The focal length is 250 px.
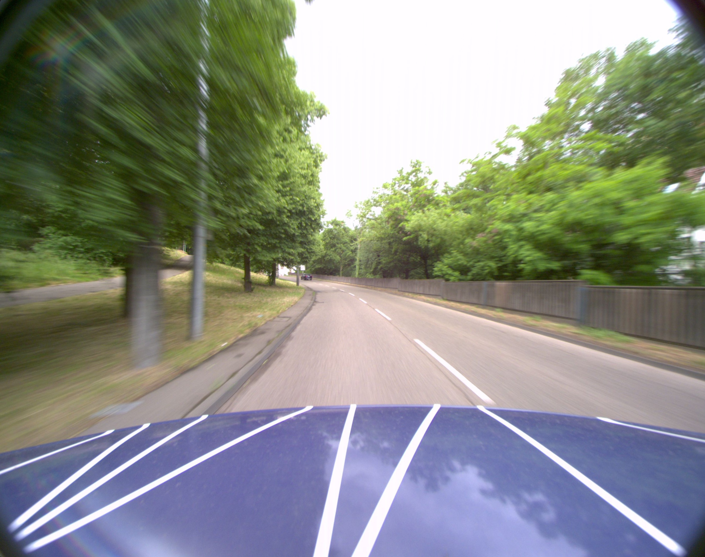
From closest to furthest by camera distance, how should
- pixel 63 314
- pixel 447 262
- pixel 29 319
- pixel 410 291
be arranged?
1. pixel 29 319
2. pixel 63 314
3. pixel 447 262
4. pixel 410 291

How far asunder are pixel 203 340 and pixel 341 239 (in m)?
53.3

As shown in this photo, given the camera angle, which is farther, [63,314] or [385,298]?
[385,298]

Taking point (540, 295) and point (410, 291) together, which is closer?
point (540, 295)

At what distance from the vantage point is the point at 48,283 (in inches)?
500

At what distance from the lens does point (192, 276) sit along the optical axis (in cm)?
523

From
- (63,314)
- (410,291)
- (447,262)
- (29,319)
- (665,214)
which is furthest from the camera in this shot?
(410,291)

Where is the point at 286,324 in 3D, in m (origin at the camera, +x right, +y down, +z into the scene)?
(-2.40, 1.52, 8.80)

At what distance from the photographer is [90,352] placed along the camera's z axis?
4863 millimetres

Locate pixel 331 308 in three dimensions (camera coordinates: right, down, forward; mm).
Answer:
(-1227, 1507, 13808)

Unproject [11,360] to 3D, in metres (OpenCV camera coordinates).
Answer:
(-5.91, 1.36, 4.28)

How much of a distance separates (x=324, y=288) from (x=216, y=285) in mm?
15418

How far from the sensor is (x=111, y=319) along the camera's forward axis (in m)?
7.66

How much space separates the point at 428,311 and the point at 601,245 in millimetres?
6472

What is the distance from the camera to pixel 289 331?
7618mm

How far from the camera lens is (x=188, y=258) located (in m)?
5.22

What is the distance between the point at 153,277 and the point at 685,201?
425 inches

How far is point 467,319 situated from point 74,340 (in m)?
11.3

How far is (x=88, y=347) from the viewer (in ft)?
16.5

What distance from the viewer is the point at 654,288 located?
7.00 m

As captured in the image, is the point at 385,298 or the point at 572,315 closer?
the point at 572,315

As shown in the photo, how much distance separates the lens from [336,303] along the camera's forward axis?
15841 mm

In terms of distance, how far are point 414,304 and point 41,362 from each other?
13872 mm
